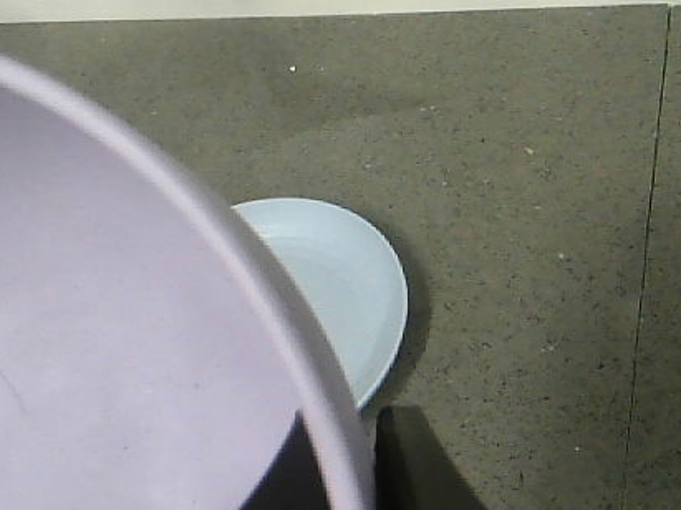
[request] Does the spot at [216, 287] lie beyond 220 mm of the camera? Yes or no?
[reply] no
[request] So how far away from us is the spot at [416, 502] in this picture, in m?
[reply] Looks like 0.088 m.
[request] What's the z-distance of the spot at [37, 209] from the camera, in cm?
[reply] About 14.9 cm.
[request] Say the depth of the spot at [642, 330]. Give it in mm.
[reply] Roughly 505 mm.
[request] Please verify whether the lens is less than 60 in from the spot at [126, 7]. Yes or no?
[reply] yes
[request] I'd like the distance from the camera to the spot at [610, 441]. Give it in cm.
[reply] Depth: 46.3 cm.
